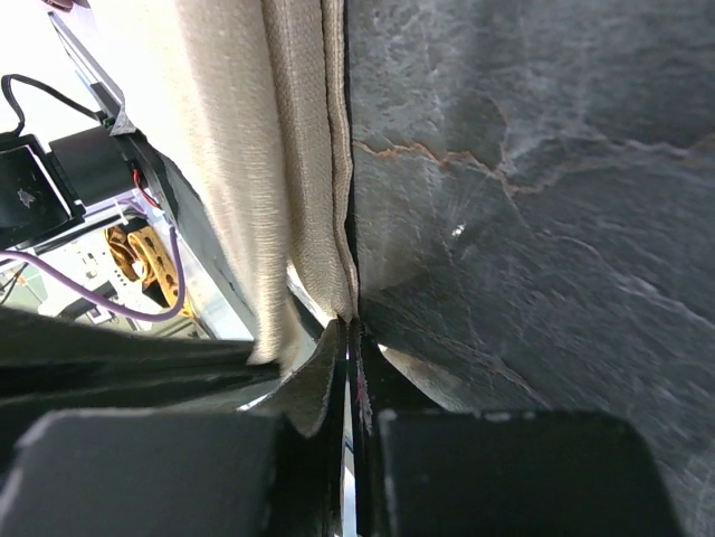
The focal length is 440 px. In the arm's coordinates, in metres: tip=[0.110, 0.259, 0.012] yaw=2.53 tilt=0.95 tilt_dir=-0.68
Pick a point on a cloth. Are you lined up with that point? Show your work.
Cloth: pixel (237, 95)
Going straight down, the gripper lands at: (358, 325)
Offset right in the image ≈ -0.020 m
Offset up in the image ≈ 0.079 m
Image right, in the arm's axes = (cos(yaw), sin(yaw)) = (cos(2.53), sin(2.53)) = (-0.819, 0.574)
Image up, in the arm's axes = (-sin(yaw), cos(yaw)) = (-0.574, -0.819)
Move = offset right × image right + offset up × image up = -0.020 × (-0.819, 0.574) + 0.079 × (-0.574, -0.819) = (-0.029, -0.076) m
Goal = tip + move = (0.110, 0.259) + (-0.029, -0.076) = (0.081, 0.183) m
Distance to move = √((-0.029)² + (-0.076)²) = 0.081 m
Lined up (within 0.02 m)? 0.081 ≥ 0.02, so no
